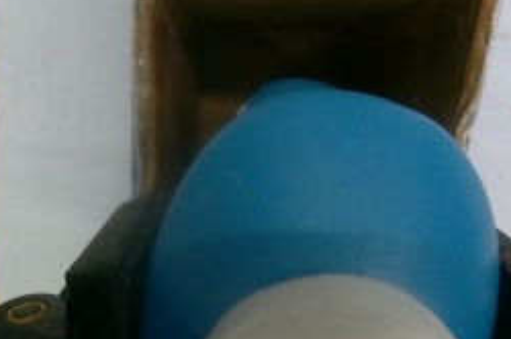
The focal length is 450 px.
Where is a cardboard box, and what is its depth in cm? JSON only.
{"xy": [409, 43], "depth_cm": 18.2}
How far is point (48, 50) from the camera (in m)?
0.290
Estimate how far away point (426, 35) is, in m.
0.165
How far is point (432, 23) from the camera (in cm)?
16.0
